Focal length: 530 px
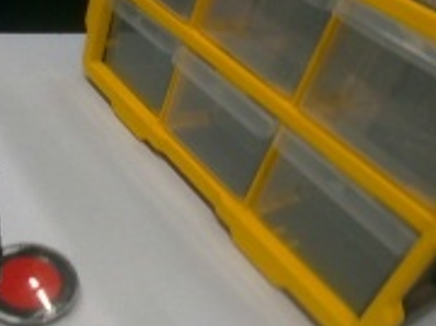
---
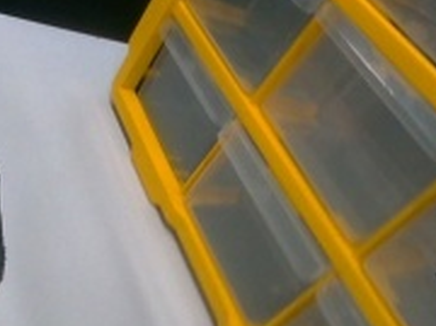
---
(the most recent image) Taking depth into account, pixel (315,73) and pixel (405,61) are 2.4 inches apart.
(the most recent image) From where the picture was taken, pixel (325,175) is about 12.3 inches away.
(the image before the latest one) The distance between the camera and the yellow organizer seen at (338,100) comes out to 13.6 inches.
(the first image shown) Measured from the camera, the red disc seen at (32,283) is 12.3 inches away.
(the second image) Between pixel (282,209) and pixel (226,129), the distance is 2.8 inches.
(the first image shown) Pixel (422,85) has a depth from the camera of 11.9 inches.
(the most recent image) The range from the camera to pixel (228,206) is 14.3 inches.
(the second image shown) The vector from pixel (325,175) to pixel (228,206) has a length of 3.1 inches.
